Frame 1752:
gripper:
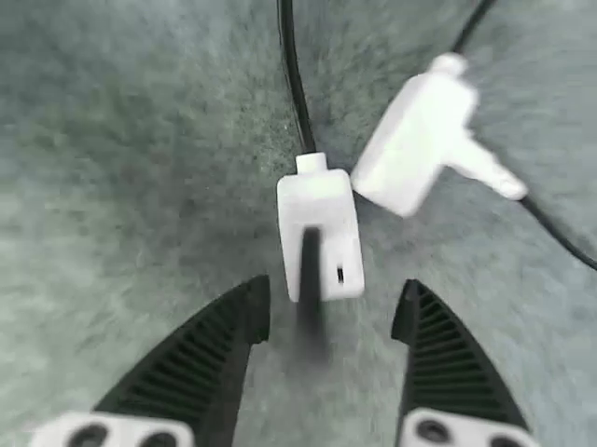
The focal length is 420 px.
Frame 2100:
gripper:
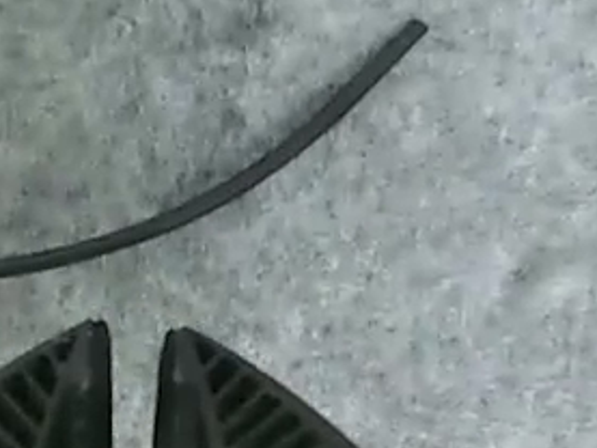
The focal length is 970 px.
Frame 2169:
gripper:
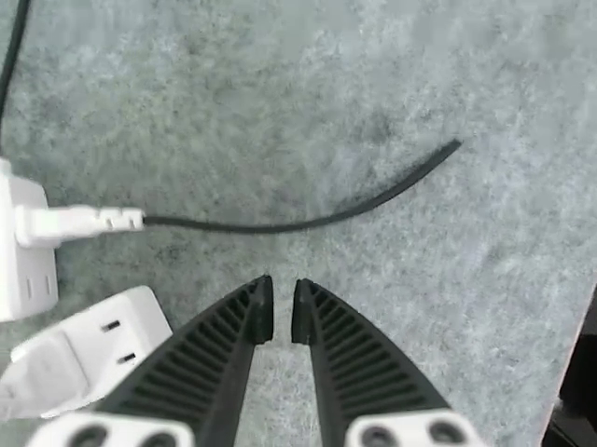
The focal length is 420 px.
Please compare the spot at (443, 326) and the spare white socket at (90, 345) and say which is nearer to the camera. spare white socket at (90, 345)
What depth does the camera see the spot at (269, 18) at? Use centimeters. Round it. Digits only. 17
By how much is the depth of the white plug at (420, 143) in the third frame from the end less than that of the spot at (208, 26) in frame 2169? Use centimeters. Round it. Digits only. 3
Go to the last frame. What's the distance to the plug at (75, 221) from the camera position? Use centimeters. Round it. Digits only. 14
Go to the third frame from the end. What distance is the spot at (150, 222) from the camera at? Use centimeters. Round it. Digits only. 18
